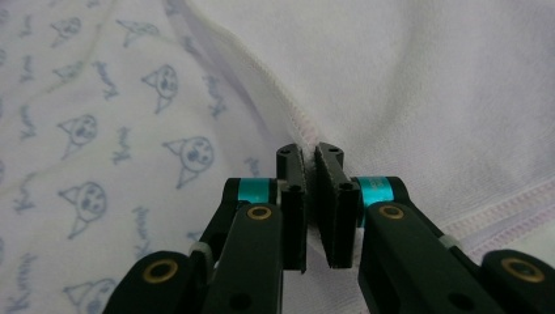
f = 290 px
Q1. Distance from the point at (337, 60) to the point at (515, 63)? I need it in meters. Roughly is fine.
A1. 0.09

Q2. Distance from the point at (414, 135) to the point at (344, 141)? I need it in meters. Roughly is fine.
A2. 0.03

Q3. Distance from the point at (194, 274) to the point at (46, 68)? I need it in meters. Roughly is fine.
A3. 0.23

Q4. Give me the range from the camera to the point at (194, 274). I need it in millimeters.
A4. 55

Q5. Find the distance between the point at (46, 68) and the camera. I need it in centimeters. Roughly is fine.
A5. 20

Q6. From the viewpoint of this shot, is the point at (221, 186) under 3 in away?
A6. nope

